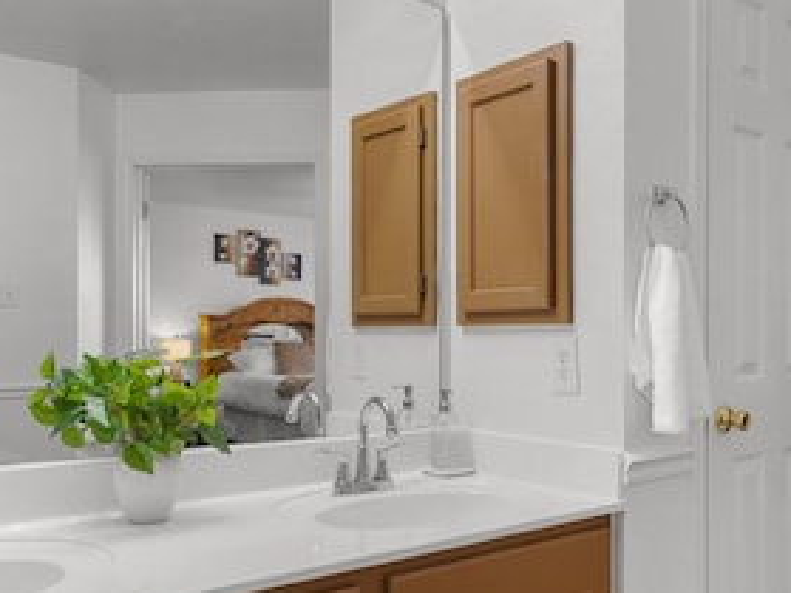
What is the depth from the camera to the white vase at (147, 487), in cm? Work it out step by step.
Edge pixels: (113, 488), (180, 488)
True size parallel to the image plane ≈ 12.5 cm
Size in the image = 180 − 113 = 67 px
Focal length ≈ 870 px
Distance from the camera = focal length × true size ÷ size in the image = 870 × 12.5 ÷ 67 = 162.3 cm
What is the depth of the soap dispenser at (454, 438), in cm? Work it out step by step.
Edge pixels: (450, 389), (444, 477)
True size parallel to the image plane ≈ 22.7 cm
Size in the image = √((450 − 444)² + (477 − 389)²) = 88 px
Distance from the camera = focal length × true size ÷ size in the image = 870 × 22.7 ÷ 88 = 224.4 cm
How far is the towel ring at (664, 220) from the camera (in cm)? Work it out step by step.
Edge pixels: (667, 186), (667, 245)
True size parallel to the image plane ≈ 13.3 cm
Size in the image = 245 − 186 = 59 px
Distance from the camera = focal length × true size ÷ size in the image = 870 × 13.3 ÷ 59 = 196.1 cm
